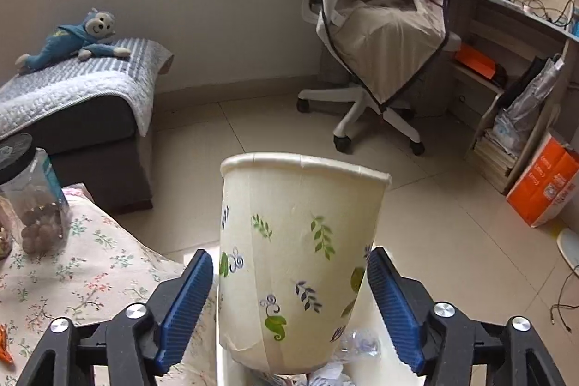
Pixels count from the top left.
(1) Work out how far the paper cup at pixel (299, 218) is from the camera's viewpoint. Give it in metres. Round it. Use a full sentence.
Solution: The distance from the camera to the paper cup at pixel (299, 218) is 0.09m.
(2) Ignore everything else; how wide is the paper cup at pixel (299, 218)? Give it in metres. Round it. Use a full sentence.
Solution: Edge to edge, the paper cup at pixel (299, 218) spans 0.05m.
